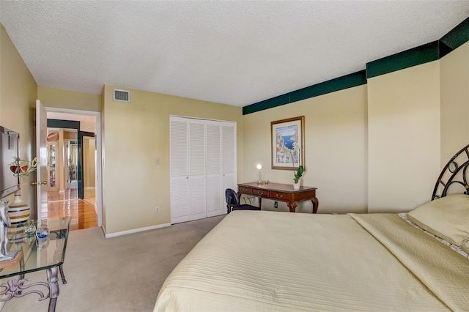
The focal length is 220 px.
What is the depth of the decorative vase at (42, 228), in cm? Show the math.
Edges: (42, 218), (42, 238)
Actual span ~ 17.2 cm
Span in the image = 238 - 218 = 20 px
Depth = focal length * actual span / span in the image = 220 * 17.2 / 20 = 189.2 cm
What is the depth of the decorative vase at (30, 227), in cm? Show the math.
Edges: (30, 220), (30, 237)
Actual span ~ 15.1 cm
Span in the image = 237 - 220 = 17 px
Depth = focal length * actual span / span in the image = 220 * 15.1 / 17 = 195.4 cm
